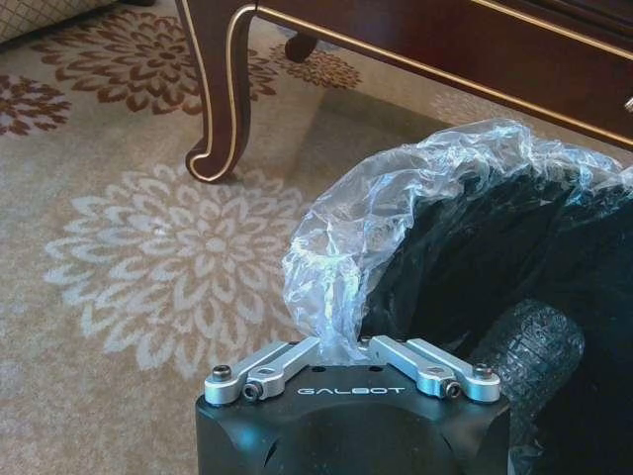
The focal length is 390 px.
Guess how far the surface at (360, 139) is from the lens.
A: 1.456 meters B: 1.012 meters
Answer:
B
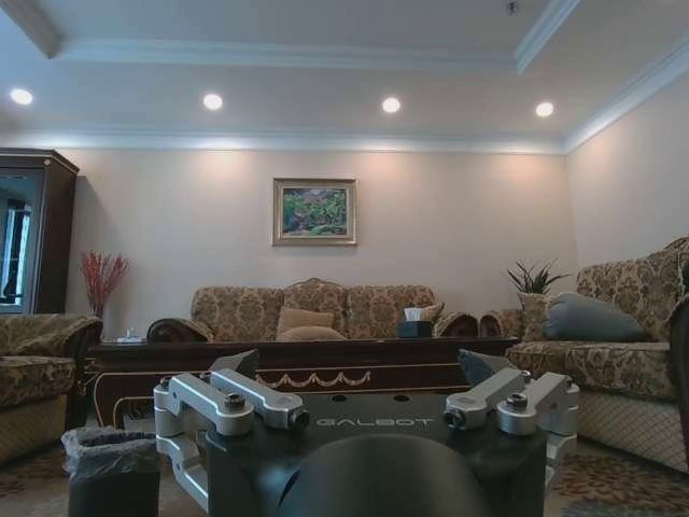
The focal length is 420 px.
Guess how far the surface at (438, 243) is from the lens.
A: 16.691 meters B: 4.103 meters C: 8.276 meters D: 33.664 meters
Answer:
B
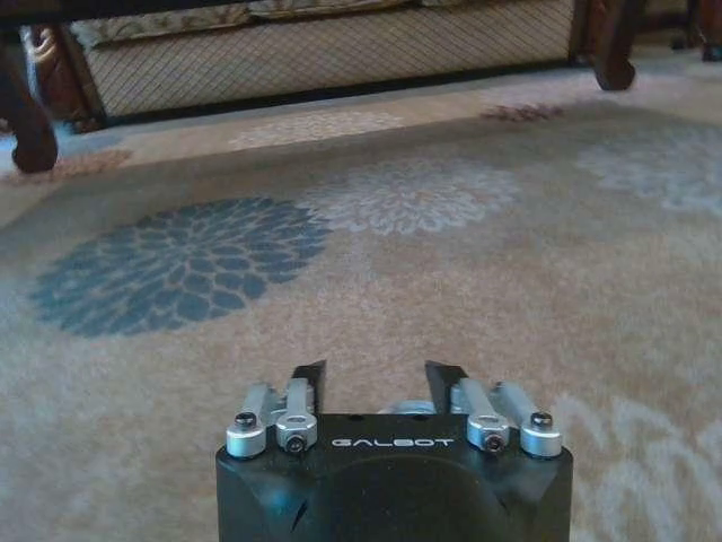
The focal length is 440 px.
Guess how far the surface at (16, 346) is from the lens.
A: 0.440 meters B: 0.235 meters C: 1.548 meters D: 0.825 meters
Answer:
A
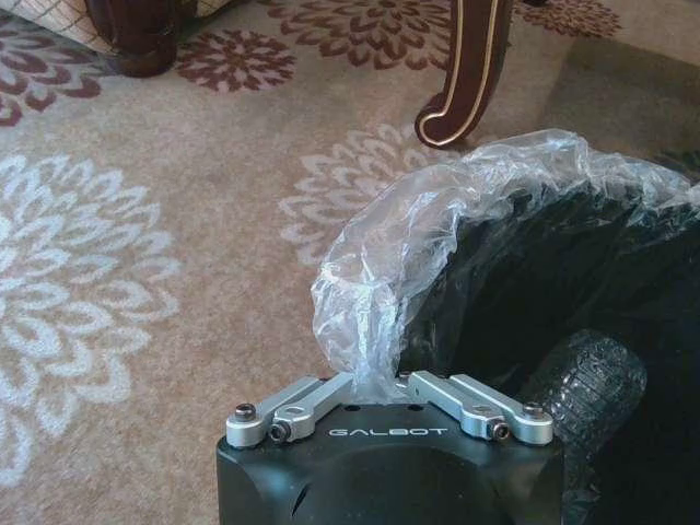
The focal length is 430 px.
Guess how far the surface at (155, 315) is from the lens.
A: 1.040 meters B: 0.484 meters
Answer:
B
